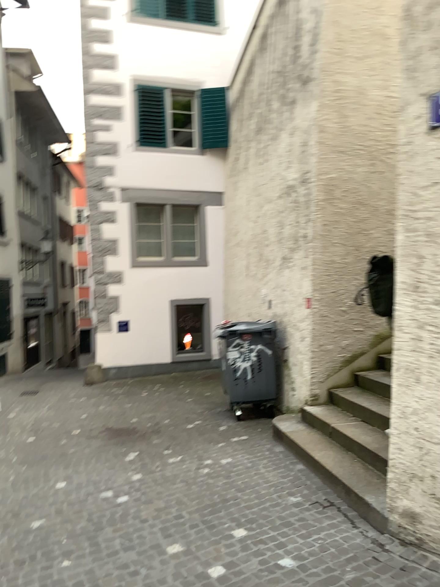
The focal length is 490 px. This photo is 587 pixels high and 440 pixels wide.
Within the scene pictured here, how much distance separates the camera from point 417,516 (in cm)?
297

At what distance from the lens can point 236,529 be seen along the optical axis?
3.48m

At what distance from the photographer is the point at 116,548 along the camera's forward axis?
3416 mm

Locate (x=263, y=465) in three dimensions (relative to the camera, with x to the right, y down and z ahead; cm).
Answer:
(41, 167, 468)

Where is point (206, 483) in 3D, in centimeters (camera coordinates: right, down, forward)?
(-13, 172, 436)

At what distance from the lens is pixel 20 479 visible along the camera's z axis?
16.2 ft

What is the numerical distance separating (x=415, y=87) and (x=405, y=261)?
1.11 m

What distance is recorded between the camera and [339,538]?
3.22m

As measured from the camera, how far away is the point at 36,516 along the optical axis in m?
4.05

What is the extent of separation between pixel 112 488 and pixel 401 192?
3.52m

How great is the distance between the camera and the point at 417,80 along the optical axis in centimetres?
310

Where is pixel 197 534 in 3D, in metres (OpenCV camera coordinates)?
(-0.17, 1.73, 3.48)

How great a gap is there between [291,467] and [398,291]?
225 centimetres

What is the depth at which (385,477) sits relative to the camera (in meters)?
3.76

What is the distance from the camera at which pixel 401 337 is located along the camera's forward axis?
10.3ft
